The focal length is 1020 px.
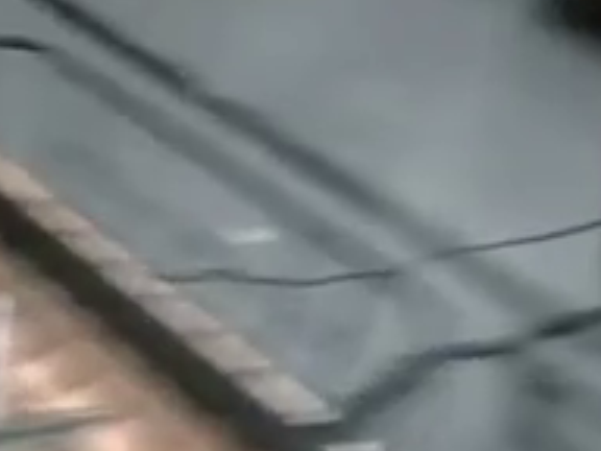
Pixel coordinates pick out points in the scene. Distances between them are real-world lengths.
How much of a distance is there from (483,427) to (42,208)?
1.35 m

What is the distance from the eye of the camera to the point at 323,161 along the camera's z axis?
7.451ft

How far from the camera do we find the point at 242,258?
1971mm

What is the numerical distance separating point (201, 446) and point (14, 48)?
2114 millimetres

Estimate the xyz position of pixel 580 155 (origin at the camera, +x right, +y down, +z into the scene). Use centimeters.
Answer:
(59.2, -14.6, 248.3)

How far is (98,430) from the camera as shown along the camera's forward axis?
0.42m

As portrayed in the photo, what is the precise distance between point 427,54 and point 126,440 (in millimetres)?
2395

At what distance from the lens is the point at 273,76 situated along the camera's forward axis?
8.245 feet

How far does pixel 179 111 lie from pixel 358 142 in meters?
0.40

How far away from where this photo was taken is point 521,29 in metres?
2.93

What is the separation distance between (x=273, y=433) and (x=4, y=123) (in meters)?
1.85

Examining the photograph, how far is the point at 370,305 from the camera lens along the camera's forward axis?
193.2 cm

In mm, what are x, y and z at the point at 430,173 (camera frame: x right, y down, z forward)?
(259, -104, 2316)

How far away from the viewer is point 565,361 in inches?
75.17

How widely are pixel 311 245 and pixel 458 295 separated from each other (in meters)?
0.28

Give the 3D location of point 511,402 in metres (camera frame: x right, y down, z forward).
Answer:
(0.339, 0.298, 1.804)

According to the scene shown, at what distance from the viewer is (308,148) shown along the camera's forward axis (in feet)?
7.55

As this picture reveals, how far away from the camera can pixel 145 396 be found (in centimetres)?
44.0
